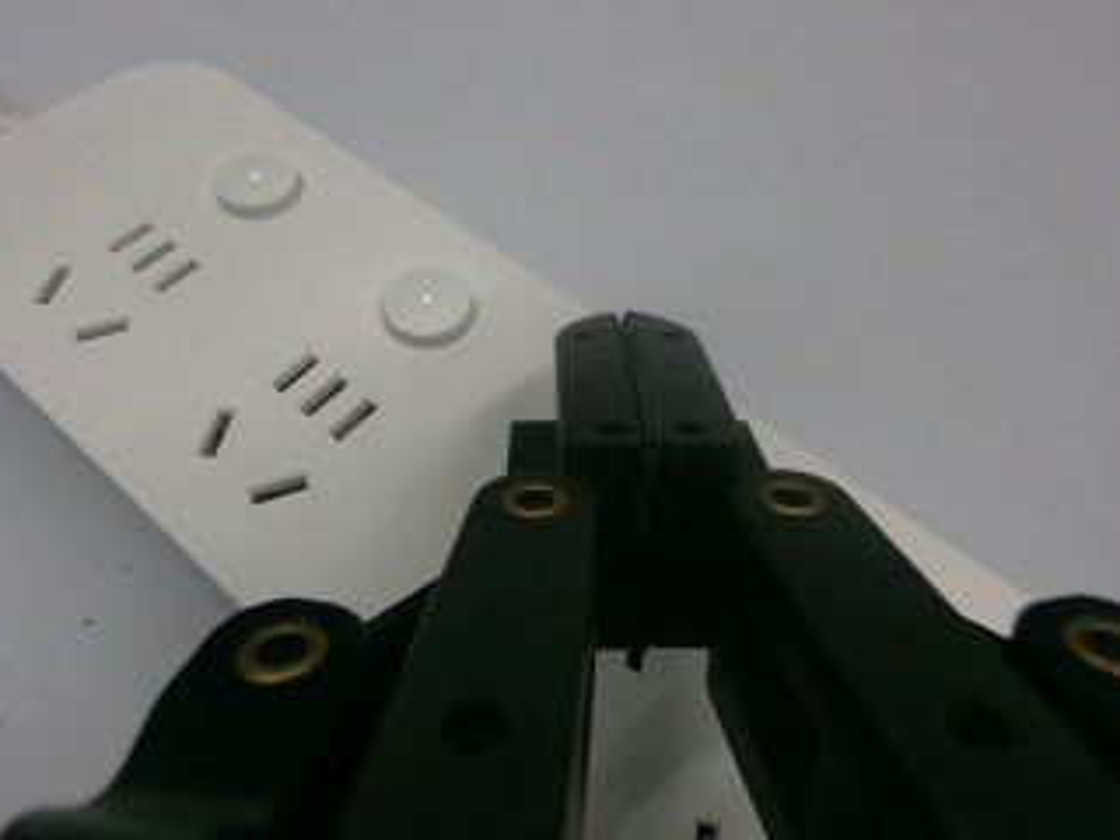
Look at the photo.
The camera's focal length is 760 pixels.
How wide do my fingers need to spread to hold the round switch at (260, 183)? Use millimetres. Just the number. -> 15
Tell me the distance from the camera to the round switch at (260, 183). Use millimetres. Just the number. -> 132
